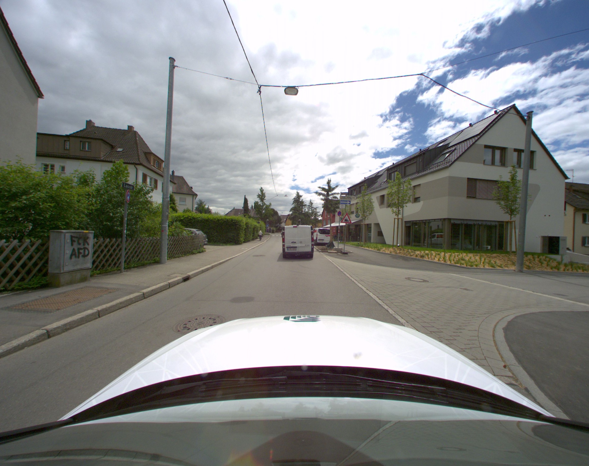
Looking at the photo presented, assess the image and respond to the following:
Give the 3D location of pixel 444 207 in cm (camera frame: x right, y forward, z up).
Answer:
(1238, 1865, 204)

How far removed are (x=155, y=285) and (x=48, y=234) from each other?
8.69 ft

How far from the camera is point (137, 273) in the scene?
7145mm

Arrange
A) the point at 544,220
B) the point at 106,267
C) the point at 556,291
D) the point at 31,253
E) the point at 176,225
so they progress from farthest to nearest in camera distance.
the point at 544,220, the point at 176,225, the point at 556,291, the point at 106,267, the point at 31,253

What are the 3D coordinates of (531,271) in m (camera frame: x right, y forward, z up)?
(14.00, 13.26, -2.37)

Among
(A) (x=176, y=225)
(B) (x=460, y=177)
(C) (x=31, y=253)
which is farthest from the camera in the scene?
(B) (x=460, y=177)

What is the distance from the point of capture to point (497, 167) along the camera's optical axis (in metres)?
19.2

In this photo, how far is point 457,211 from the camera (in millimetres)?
18416

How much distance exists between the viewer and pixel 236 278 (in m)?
7.63

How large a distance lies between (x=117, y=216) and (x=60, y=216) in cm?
159

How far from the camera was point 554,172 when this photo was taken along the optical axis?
801 inches

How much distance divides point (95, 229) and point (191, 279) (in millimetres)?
3135

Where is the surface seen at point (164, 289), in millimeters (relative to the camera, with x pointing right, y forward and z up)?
(-3739, 6163, -1592)

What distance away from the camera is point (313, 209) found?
244ft

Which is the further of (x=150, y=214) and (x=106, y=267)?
(x=150, y=214)

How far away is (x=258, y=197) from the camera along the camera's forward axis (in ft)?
211

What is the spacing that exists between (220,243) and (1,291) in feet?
53.8

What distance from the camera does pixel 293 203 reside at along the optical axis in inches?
2556

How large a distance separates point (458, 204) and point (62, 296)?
23.3 m

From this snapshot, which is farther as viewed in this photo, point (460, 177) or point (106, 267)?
point (460, 177)

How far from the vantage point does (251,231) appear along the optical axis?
28.0 m

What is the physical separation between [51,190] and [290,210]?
59122 millimetres

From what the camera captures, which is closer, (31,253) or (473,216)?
(31,253)
